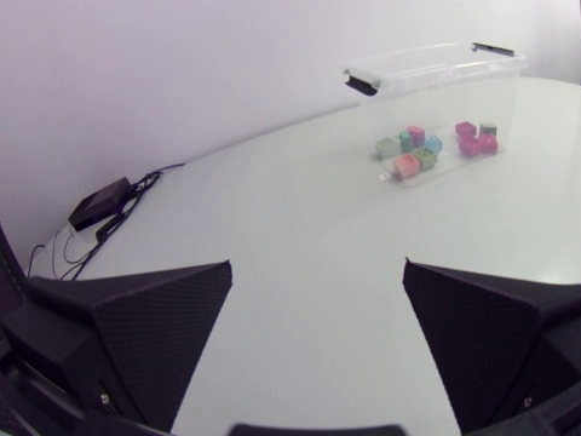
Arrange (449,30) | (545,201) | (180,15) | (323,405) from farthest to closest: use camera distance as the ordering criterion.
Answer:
(449,30) → (180,15) → (545,201) → (323,405)

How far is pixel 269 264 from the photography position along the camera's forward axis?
0.368m

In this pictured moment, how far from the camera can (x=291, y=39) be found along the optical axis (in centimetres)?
59.5

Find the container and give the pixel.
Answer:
(437, 67)

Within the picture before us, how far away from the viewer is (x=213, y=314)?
0.307 ft

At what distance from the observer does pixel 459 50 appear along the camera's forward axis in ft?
1.233

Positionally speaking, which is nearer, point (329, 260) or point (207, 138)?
point (329, 260)

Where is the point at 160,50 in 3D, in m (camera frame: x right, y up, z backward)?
(-0.356, 0.428, -0.566)

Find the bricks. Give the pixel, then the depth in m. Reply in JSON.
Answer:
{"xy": [436, 147], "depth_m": 0.352}

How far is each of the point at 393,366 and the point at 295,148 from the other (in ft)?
1.658

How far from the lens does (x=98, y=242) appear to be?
58.0 cm

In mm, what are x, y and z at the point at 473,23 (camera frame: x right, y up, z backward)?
(567, 609, -555)

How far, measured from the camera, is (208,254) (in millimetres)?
425

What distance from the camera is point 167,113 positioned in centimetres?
68.1

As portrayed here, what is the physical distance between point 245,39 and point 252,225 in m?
0.484

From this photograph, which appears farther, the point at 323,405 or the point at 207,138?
the point at 207,138

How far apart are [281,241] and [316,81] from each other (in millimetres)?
495

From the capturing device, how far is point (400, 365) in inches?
8.40

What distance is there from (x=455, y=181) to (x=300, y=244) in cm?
25.8
